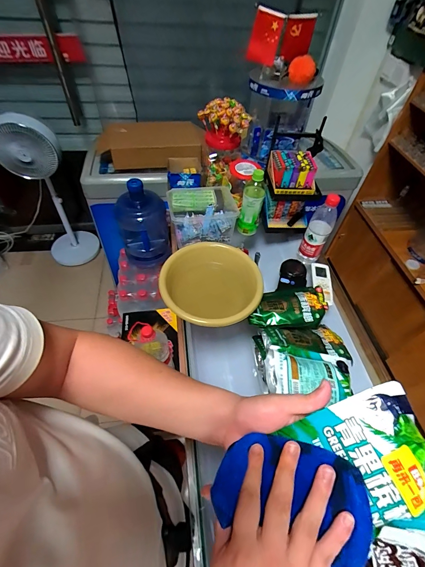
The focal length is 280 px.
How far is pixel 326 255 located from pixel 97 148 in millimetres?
1528

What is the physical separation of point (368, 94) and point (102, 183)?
1.510 meters

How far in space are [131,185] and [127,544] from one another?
3.177 feet

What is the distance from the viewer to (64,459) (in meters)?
0.311

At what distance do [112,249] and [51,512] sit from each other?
113.0cm

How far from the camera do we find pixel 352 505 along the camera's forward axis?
9.93 inches

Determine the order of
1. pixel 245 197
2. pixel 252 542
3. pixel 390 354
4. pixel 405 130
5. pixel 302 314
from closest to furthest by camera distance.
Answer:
pixel 252 542 → pixel 302 314 → pixel 245 197 → pixel 405 130 → pixel 390 354

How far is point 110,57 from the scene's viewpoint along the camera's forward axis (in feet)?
4.624

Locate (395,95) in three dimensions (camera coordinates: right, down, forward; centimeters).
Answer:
(86.1, -88.5, 133.3)

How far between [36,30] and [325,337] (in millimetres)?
1582

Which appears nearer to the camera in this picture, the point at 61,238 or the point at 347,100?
the point at 347,100

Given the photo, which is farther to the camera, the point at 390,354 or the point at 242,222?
the point at 390,354

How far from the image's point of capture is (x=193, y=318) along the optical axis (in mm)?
637

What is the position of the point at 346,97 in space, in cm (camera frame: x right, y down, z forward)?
(75.0, -104.2, 158.8)

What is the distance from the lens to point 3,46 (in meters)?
1.171

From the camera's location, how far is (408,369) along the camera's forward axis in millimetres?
1365

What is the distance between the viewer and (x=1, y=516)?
0.711 ft

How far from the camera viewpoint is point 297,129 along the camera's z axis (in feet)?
2.984

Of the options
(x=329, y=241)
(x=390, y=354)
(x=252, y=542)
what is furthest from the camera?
(x=329, y=241)

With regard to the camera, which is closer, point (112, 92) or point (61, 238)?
point (112, 92)

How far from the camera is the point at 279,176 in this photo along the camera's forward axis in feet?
2.799

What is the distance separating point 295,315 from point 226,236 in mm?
333

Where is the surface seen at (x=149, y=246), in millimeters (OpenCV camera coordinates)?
(-258, -151, 1165)
